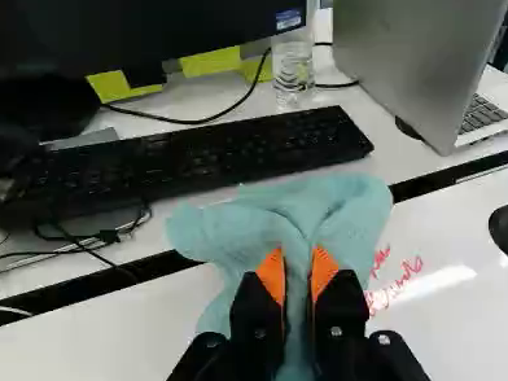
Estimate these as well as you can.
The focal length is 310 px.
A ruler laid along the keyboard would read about 42.5 cm.
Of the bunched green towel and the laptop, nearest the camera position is the bunched green towel.
